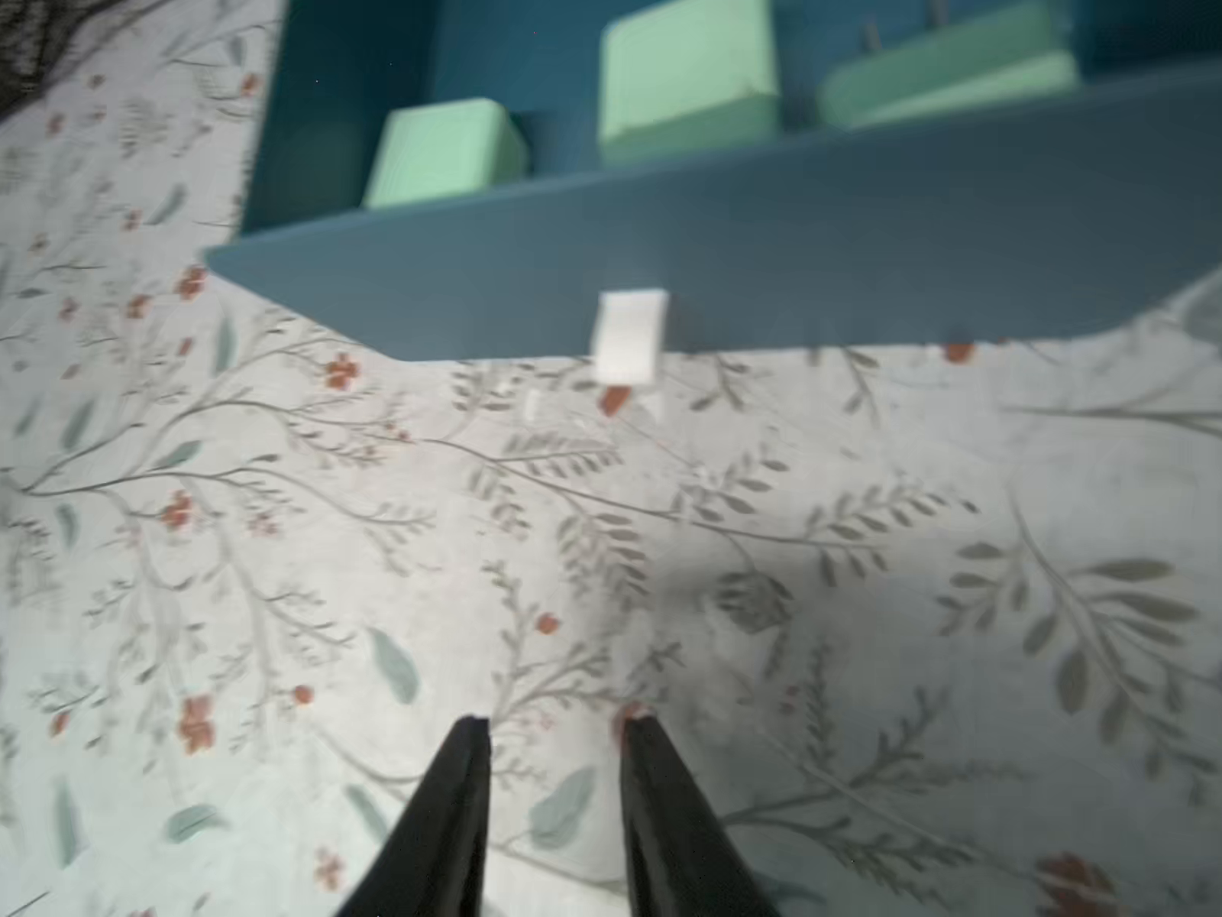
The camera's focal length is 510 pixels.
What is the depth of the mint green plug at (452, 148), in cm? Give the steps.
Physical span ≈ 4.4 cm
Edges: (375, 161), (521, 137)
Span in pixels = √((521 − 375)² + (161 − 137)²) = 148 px
Distance = focal length × physical span ÷ span in pixels = 510 × 4.4 ÷ 148 = 15.2 cm
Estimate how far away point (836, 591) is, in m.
0.116
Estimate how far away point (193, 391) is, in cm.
21.4
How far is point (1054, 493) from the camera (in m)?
0.105
